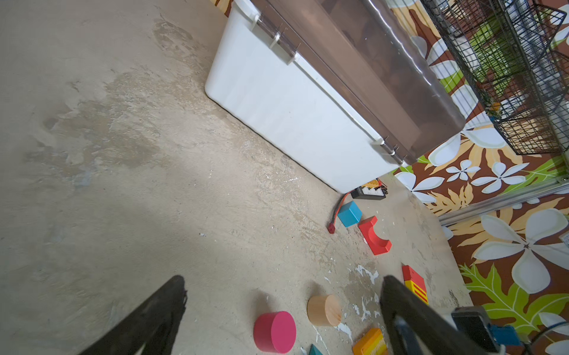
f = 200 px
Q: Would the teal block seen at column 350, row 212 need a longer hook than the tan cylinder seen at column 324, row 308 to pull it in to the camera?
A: yes
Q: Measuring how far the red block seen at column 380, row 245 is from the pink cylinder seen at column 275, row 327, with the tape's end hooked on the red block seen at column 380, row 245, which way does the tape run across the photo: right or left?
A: left
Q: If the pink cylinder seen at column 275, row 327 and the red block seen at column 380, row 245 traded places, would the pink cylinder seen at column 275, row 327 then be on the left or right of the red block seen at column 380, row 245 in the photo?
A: right
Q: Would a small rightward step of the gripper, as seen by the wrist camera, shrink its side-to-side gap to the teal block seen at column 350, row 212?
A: yes
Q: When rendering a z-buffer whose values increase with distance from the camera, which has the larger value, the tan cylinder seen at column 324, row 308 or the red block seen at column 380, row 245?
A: the red block
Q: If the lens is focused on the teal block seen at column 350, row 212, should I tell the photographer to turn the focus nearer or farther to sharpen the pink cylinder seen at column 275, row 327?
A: nearer
